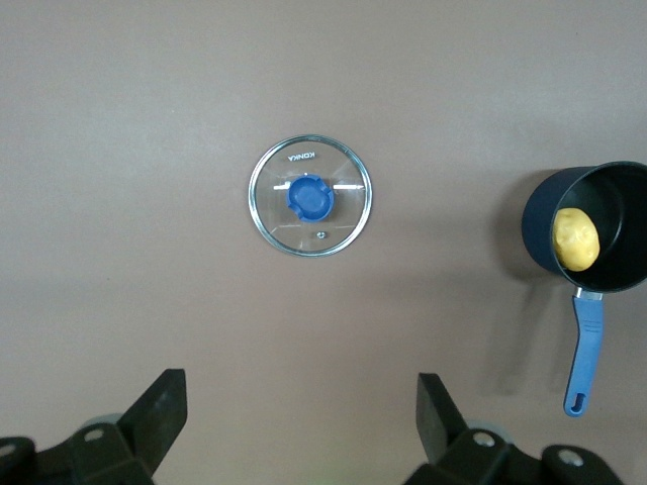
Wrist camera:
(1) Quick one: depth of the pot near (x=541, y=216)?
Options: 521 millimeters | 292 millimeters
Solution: 521 millimeters
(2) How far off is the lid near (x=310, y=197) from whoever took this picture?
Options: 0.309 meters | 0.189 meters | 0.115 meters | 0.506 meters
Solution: 0.506 meters
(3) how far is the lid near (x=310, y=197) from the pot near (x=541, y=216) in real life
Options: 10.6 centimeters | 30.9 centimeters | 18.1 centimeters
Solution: 30.9 centimeters
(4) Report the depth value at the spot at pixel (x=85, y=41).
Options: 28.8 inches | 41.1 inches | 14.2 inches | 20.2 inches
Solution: 20.2 inches
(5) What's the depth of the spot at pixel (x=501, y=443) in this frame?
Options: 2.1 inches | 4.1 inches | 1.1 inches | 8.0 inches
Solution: 4.1 inches
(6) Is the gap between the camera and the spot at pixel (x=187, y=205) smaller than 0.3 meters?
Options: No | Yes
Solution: No
